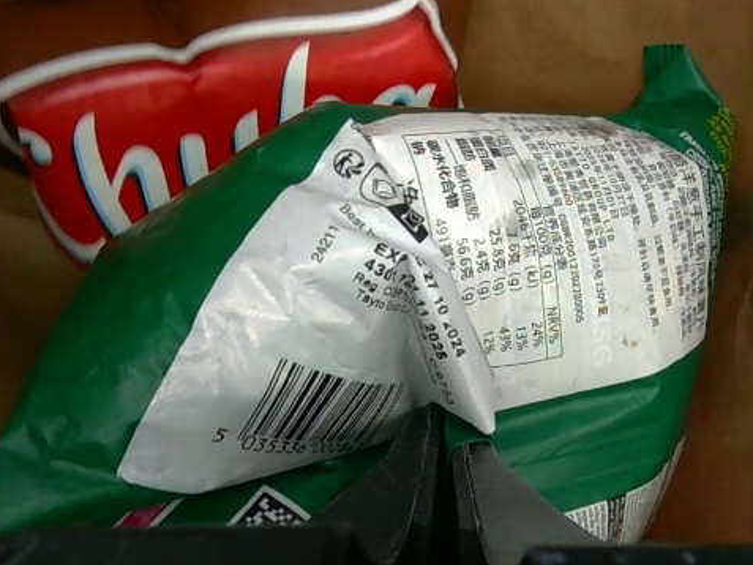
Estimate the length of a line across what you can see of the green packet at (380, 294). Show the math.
True size ≈ 13.8 cm
Edge pixels: (77, 296), (710, 293)
Size in the image = √((710 − 77)² + (296 − 293)²) = 633 px
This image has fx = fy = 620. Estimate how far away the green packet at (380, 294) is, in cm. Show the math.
Distance = focal length × true size ÷ size in the image = 620 × 13.8 ÷ 633 = 13.5 cm
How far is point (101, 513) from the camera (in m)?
0.102
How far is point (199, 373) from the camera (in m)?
0.101
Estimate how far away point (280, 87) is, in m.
0.146
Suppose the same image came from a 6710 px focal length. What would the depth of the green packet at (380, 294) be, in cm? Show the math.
Distance = focal length × true size ÷ size in the image = 6710 × 13.8 ÷ 633 = 146.3 cm
